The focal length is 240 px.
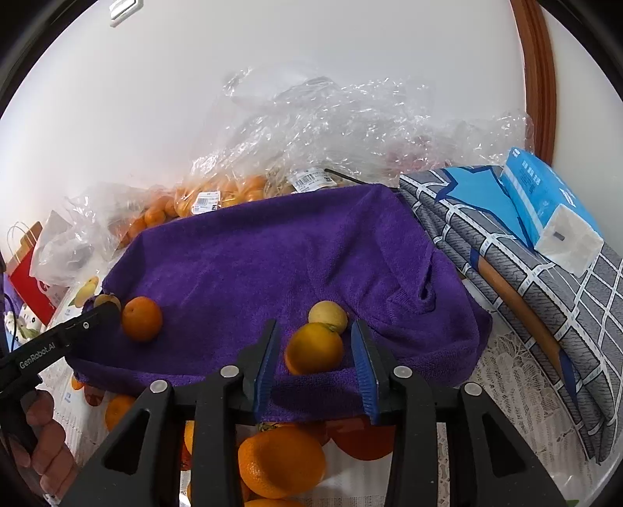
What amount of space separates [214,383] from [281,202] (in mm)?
224

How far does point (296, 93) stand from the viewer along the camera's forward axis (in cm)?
31.1

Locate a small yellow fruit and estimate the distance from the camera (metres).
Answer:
(329, 315), 0.148 metres

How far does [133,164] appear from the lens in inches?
14.55

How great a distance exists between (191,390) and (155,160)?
48.7 cm

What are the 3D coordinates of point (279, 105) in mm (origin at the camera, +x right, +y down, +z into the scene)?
(-58, -256, 319)

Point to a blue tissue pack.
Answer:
[545,207]

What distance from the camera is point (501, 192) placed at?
0.718 ft

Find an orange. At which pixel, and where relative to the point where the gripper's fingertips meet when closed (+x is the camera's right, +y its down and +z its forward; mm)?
(314, 349), offset (-2, 7, -10)

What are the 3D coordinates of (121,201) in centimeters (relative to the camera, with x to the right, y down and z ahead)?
(-31.1, -10.3, 28.0)

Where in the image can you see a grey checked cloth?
[545,296]

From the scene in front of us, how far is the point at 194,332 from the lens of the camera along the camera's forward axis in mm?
174

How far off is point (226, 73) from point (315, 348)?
428 millimetres

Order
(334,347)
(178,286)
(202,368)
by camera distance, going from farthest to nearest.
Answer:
(178,286) > (202,368) > (334,347)

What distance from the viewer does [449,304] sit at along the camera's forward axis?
0.439ft

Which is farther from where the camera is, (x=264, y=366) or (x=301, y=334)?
(x=301, y=334)

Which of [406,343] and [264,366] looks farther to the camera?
[406,343]

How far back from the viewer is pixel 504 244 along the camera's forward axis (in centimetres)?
13.5

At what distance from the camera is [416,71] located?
28.0cm

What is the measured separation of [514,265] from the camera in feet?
0.400

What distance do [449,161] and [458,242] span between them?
7.53 inches
